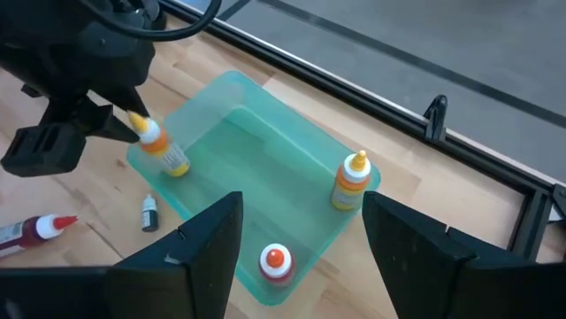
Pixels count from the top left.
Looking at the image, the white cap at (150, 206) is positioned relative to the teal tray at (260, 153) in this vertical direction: down.
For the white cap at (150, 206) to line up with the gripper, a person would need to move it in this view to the right.
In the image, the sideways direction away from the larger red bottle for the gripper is right.
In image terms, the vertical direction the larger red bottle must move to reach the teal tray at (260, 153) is up.
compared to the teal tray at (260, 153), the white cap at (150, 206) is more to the left in this shot.
